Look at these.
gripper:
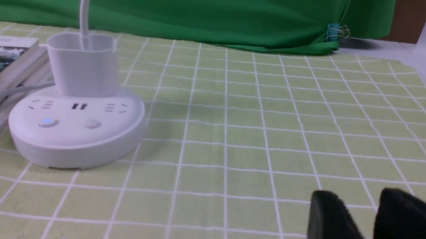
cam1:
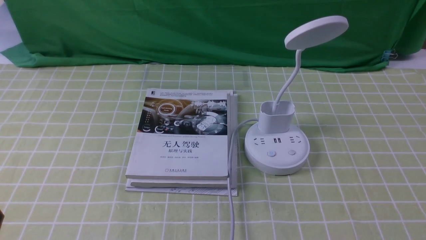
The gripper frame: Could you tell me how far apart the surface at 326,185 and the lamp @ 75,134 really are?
25.5 cm
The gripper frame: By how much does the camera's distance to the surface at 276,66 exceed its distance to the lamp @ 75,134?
24.8 cm
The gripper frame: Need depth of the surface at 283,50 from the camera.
64.4 cm
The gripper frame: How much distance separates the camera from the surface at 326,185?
35.2 cm
